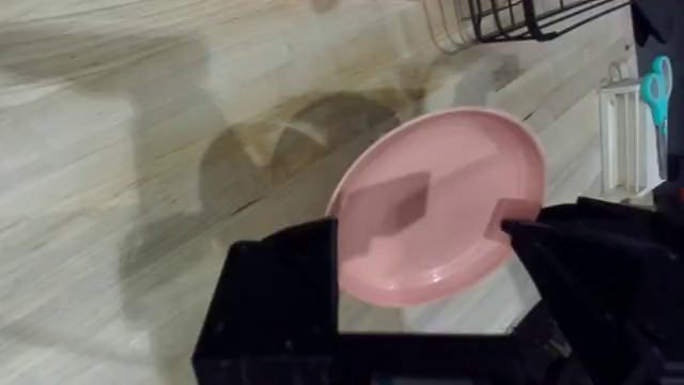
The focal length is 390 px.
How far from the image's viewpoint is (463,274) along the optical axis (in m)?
0.326

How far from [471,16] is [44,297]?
0.498 m

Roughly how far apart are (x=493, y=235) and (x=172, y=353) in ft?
0.921

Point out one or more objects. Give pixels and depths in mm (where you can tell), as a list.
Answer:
- rack (525, 16)
- plate (438, 203): 297 mm

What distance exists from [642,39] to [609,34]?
82.1 cm

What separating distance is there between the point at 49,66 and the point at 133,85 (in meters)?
0.050

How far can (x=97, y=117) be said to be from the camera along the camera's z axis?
0.907ft

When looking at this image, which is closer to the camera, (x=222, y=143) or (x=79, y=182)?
(x=79, y=182)

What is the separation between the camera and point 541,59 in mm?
543

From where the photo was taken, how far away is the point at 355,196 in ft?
0.886

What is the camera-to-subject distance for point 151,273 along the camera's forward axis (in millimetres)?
306

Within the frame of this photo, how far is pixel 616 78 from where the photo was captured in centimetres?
66.3

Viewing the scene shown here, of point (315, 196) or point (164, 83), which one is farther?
point (315, 196)

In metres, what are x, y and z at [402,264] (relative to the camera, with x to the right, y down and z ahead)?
(0.052, 0.056, 0.320)

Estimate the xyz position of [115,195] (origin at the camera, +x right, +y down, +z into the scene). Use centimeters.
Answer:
(-16.5, -0.1, 28.7)

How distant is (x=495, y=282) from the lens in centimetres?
54.6

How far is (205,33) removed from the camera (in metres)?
0.308

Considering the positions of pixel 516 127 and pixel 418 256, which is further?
pixel 418 256
